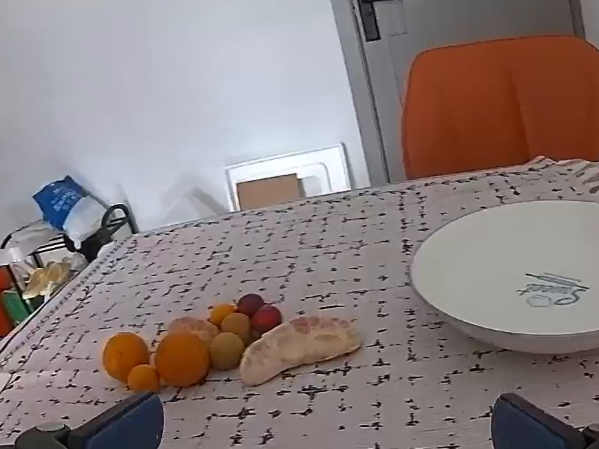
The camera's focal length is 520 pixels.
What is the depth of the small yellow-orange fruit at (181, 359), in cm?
37.8
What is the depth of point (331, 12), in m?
1.613
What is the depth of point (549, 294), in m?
0.352
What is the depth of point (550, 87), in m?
0.826
